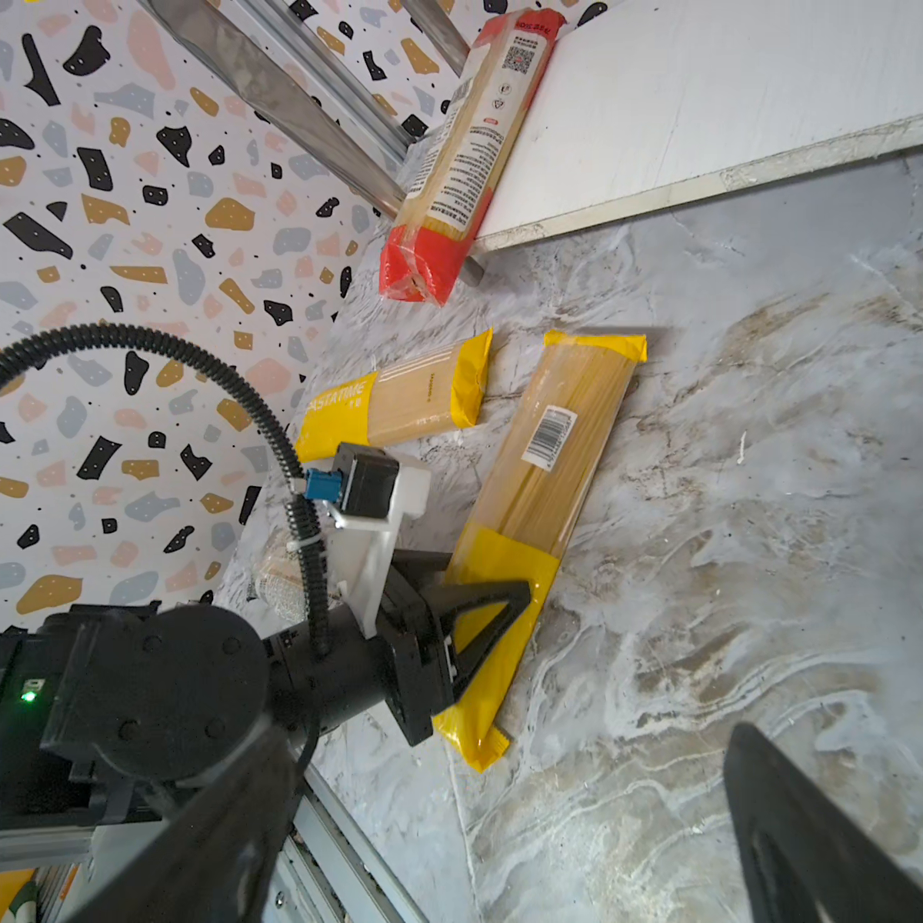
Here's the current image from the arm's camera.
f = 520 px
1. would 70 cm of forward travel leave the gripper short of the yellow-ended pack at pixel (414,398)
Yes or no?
no
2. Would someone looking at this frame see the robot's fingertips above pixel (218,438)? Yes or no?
No.
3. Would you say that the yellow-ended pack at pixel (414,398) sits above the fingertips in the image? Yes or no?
Yes.
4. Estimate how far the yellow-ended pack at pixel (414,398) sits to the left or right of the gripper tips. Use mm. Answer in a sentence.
The lateral move that lines the hand up with the yellow-ended pack at pixel (414,398) is 82 mm to the left.
